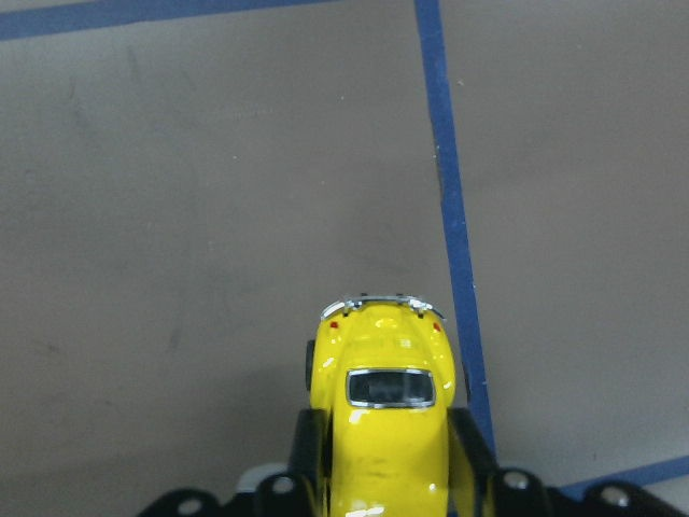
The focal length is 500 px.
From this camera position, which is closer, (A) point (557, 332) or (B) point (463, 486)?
(B) point (463, 486)

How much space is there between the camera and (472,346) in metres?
0.223

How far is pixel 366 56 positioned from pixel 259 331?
122 millimetres

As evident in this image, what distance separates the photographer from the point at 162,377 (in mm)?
209

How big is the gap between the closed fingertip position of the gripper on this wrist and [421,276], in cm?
7.9

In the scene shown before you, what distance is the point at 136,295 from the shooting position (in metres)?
0.205

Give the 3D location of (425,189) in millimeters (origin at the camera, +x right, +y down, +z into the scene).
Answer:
(34, -30, 214)

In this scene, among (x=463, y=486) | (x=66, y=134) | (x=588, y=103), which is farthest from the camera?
(x=588, y=103)

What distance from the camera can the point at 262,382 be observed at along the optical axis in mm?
214

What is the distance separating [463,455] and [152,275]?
5.48 inches

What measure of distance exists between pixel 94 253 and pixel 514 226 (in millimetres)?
176

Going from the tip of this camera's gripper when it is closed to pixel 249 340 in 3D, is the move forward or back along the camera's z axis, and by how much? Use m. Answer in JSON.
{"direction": "forward", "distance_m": 0.051}

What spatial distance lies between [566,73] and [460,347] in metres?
0.127

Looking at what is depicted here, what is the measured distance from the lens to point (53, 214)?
19.8cm

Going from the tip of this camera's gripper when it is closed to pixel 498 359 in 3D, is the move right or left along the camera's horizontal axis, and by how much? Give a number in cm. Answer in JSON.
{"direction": "right", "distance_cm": 5.7}

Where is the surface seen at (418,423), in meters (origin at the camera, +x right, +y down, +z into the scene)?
(0.021, 0.048, 0.145)

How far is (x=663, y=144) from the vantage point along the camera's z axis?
223mm

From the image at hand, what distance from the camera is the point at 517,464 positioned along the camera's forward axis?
0.231m

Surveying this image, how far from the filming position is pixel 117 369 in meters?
0.207

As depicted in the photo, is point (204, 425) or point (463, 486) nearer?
point (463, 486)

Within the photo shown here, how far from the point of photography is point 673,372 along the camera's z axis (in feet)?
0.771

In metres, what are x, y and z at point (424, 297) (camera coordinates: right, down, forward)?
(0.034, 0.017, 0.218)

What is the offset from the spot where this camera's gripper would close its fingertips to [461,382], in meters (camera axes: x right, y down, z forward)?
(0.039, -0.002, 0.064)

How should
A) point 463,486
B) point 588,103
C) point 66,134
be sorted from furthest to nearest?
1. point 588,103
2. point 66,134
3. point 463,486

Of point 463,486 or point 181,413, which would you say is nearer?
point 463,486

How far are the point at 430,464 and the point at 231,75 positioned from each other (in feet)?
0.525

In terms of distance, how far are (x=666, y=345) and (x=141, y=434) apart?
239 millimetres
